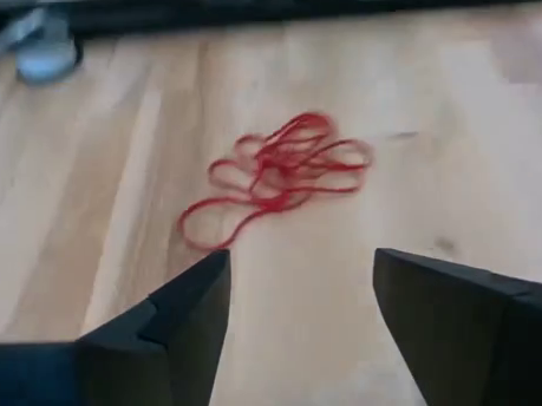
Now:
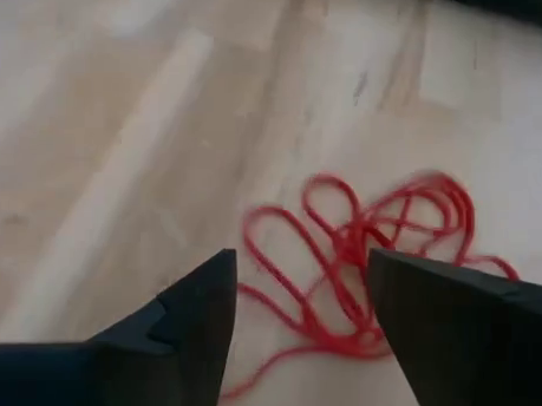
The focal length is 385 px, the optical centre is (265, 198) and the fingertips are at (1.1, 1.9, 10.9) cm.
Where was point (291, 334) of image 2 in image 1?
[247, 208]
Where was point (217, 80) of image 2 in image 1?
[171, 113]
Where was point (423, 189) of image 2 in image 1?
[300, 123]
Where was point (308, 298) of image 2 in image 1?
[250, 190]
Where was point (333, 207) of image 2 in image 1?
[252, 148]
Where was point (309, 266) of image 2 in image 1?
[247, 177]
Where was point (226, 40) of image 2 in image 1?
[169, 90]
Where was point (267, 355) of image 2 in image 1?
[238, 221]
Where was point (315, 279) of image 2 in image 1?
[252, 181]
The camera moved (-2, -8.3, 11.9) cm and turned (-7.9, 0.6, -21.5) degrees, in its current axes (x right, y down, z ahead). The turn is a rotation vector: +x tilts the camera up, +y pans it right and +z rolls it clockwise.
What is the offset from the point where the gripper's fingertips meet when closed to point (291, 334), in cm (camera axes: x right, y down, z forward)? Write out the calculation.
Match in image 1: (247, 208)
Lens distortion: small
With the camera's turn undone = (247, 208) rotated by (7.9, -0.6, 21.5) degrees = (250, 148)
Parallax in y = 148 - 334 = -186 px
Pixels from centre = 148 - 198 = -50 px
Depth = (focal length × move down - pixels from centre × move ahead) / parallax = (385 × (-8.3) - (-50) × 11.9) / (-186) = (-3195.5 - (-595)) / (-186) = -2600.5 / (-186) = 14.0 cm
Right of the camera = (x - centre x) × depth / focal length = (291 - 265) × 14.0 / 385 = 0.9 cm
Down from the camera = (y - centre y) × depth / focal length = (334 - 198) × 14.0 / 385 = 4.9 cm
From the fingertips = (right, down, depth) - fingertips = (0.9, 4.9, 14.0) - (1.1, 1.9, 10.9) = (-0.2, 3.0, 3.1) cm
Between the fingers? no
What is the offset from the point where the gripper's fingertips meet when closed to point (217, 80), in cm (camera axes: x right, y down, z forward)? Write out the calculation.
Match in image 1: (171, 113)
Lens distortion: small
With the camera's turn undone = (171, 113) rotated by (7.9, -0.6, 21.5) degrees = (212, 25)
Parallax in y = 25 - 80 = -55 px
Pixels from centre = 25 - 198 = -173 px
Depth = (focal length × move down - pixels from centre × move ahead) / parallax = (385 × (-8.3) - (-173) × 11.9) / (-55) = (-3195.5 - (-2058.7)) / (-55) = -1136.8 / (-55) = 20.7 cm
Right of the camera = (x - centre x) × depth / focal length = (217 - 265) × 20.7 / 385 = -2.6 cm
Down from the camera = (y - centre y) × depth / focal length = (80 - 198) × 20.7 / 385 = -6.3 cm
From the fingertips = (right, down, depth) - fingertips = (-2.6, -6.3, 20.7) - (1.1, 1.9, 10.9) = (-3.7, -8.2, 9.8) cm
Between the fingers? no
